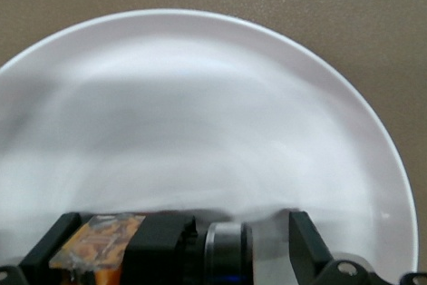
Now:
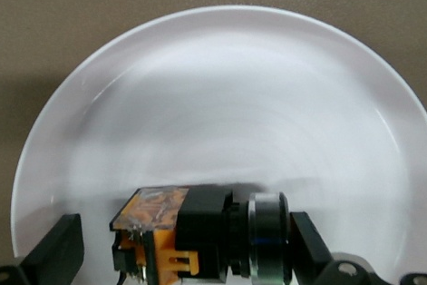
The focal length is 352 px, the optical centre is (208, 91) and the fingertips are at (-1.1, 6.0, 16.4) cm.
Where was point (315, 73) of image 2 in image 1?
[269, 88]
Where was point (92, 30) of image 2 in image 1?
[23, 32]
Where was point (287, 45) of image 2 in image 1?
[239, 57]
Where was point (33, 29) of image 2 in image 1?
out of view
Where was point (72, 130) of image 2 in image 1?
out of view
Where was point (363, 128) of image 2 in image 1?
[325, 152]
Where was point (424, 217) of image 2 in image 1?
[389, 253]
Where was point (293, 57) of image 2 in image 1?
[246, 70]
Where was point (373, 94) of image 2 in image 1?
[334, 115]
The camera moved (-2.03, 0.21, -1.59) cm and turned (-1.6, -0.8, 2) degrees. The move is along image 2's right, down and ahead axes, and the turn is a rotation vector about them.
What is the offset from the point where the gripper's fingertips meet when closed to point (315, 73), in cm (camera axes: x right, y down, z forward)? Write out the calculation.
In image 1: (269, 88)
Lens distortion: small
Without the rotation = (269, 88) rotated by (1.6, 0.8, -2) degrees = (274, 76)
Parallax in x = 274 − 315 = -41 px
Pixels from centre = 274 − 208 = 66 px
Depth = (focal length × move right − pixels from centre × move ahead) / parallax = (352 × (-2.03) − 66 × (-1.59)) / (-41) = (-714.56 − (-104.94)) / (-41) = -609.62 / (-41) = 14.9 cm
Right of the camera = (x − centre x) × depth / focal length = (315 − 208) × 14.9 / 352 = 4.5 cm
Down from the camera = (y − centre y) × depth / focal length = (73 − 91) × 14.9 / 352 = -0.8 cm
Offset = (right, down, depth) − fingertips = (4.5, -0.8, 14.9) − (-1.1, 6.0, 16.4) = (5.6, -6.8, -1.5) cm
If I closed now, would that point be between the fingertips? no
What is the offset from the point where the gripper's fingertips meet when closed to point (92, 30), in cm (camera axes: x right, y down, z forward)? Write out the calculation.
In image 1: (23, 32)
Lens distortion: small
Without the rotation = (23, 32) rotated by (1.6, 0.8, -2) degrees = (26, 29)
Parallax in x = 26 − 92 = -66 px
Pixels from centre = 26 − 208 = -182 px
Depth = (focal length × move right − pixels from centre × move ahead) / parallax = (352 × (-2.03) − (-182) × (-1.59)) / (-66) = (-714.56 − 289.38) / (-66) = -1003.94 / (-66) = 15.2 cm
Right of the camera = (x − centre x) × depth / focal length = (92 − 208) × 15.2 / 352 = -5.0 cm
Down from the camera = (y − centre y) × depth / focal length = (30 − 91) × 15.2 / 352 = -2.6 cm
Offset = (right, down, depth) − fingertips = (-5.0, -2.6, 15.2) − (-1.1, 6.0, 16.4) = (-3.9, -8.6, -1.2) cm
If I closed now, would that point be between the fingertips? no
